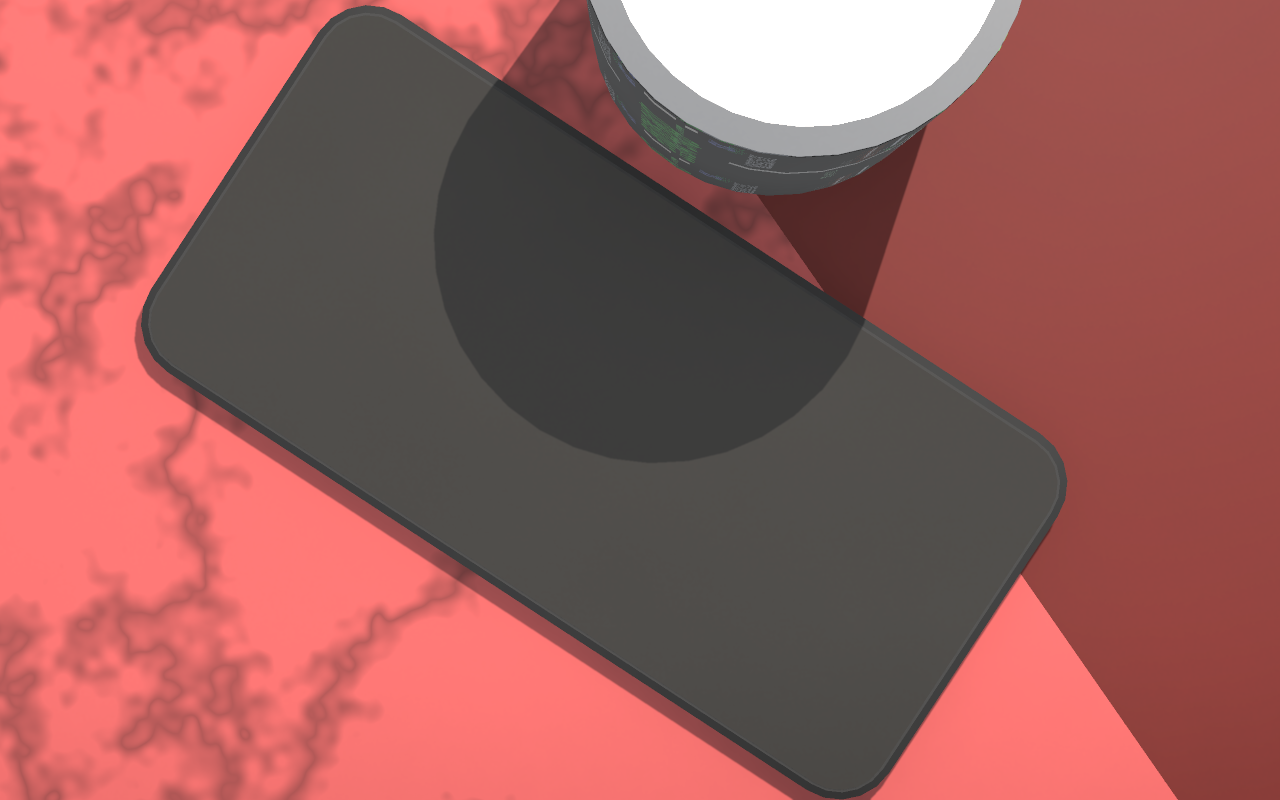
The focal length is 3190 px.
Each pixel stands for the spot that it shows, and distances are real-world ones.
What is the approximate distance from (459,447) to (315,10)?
0.276 feet

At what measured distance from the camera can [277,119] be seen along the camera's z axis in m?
0.57

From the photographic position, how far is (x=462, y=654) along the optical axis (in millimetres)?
582

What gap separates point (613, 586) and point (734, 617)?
22mm

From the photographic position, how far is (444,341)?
1.879 feet

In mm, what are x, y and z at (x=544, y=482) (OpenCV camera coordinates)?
(-17, 15, 573)

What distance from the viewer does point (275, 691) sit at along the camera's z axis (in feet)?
1.91

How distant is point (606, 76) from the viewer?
21.63 inches

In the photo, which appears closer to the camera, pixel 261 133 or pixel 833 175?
pixel 833 175

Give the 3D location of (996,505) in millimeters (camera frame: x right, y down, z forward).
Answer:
(64, 19, 573)

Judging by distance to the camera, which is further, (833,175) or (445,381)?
(445,381)

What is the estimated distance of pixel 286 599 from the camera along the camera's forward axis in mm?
582

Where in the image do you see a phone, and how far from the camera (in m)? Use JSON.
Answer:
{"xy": [603, 402], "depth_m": 0.573}

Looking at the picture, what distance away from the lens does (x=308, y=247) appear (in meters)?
0.57

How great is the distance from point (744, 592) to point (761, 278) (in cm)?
5.7

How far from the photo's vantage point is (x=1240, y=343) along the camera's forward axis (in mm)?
581
